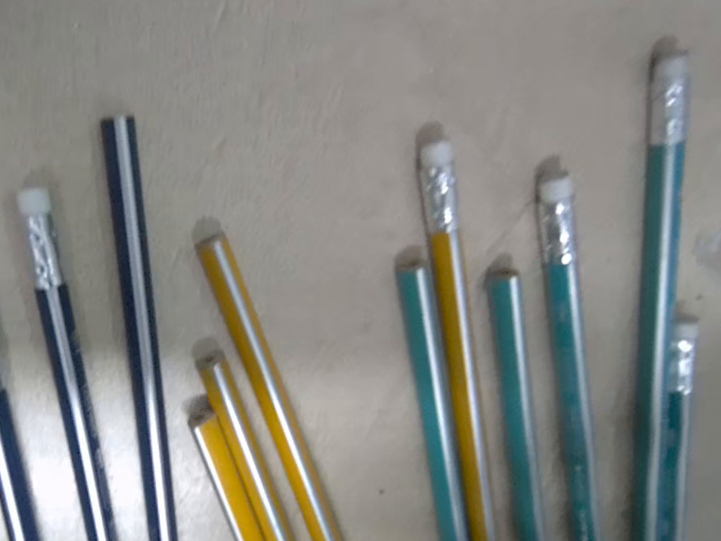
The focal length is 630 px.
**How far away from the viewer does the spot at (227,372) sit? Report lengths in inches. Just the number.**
5.5

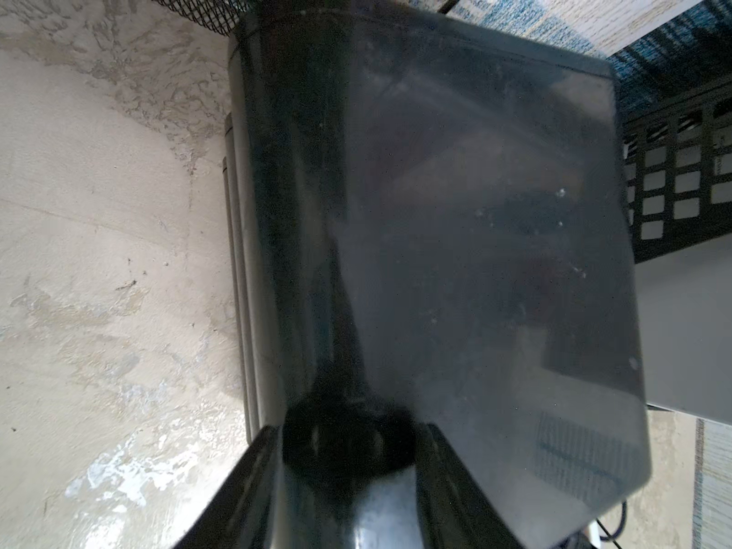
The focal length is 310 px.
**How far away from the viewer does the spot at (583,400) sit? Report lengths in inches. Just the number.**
5.4

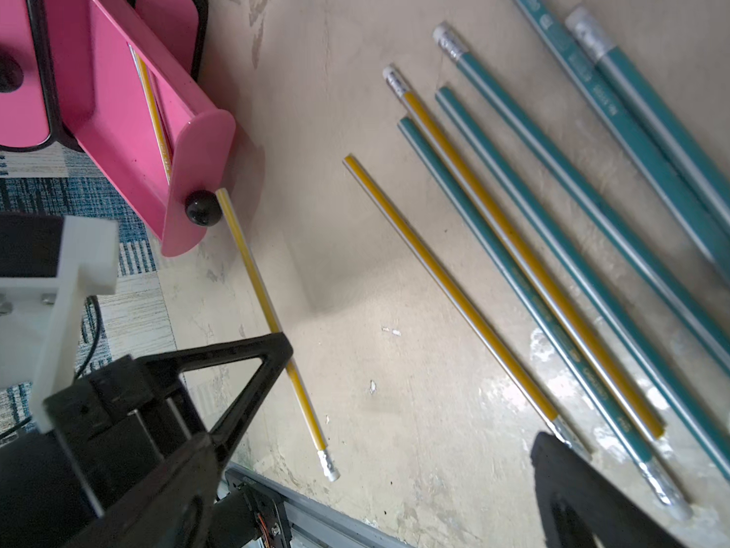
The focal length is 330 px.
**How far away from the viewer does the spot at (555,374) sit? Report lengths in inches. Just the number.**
5.7

